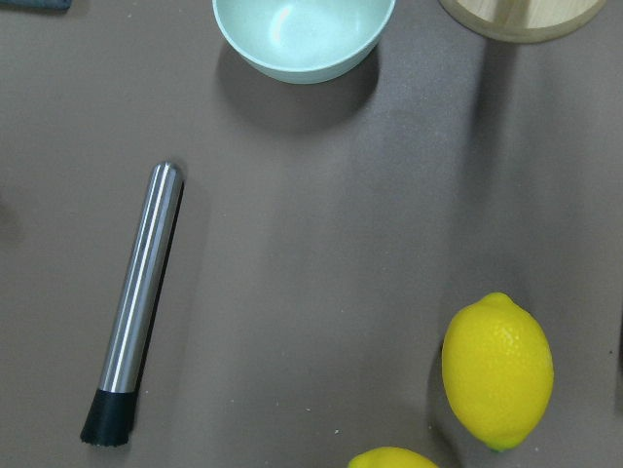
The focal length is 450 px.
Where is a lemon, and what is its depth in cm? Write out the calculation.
Position in the image: (496, 370)
Edge pixels: (455, 416), (538, 322)
Apparent size = sqrt((538 - 455)^2 + (416 - 322)^2) = 125 px
True size ≈ 7.5 cm
Depth = focal length * true size / apparent size = 450 * 7.5 / 125 = 27.0 cm
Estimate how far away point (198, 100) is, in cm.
37.7
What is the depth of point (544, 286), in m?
0.322
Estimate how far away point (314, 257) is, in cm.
34.2
